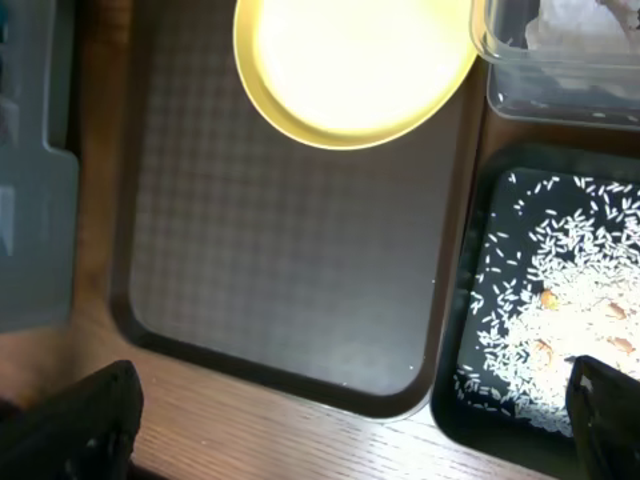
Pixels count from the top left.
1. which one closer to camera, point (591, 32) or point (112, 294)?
Point (591, 32).
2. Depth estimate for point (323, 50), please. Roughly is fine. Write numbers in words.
Thirty-two centimetres.
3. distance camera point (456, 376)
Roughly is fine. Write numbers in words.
Twenty-nine centimetres.
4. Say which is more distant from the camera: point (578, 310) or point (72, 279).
Point (72, 279).
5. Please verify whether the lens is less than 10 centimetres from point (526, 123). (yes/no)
No.
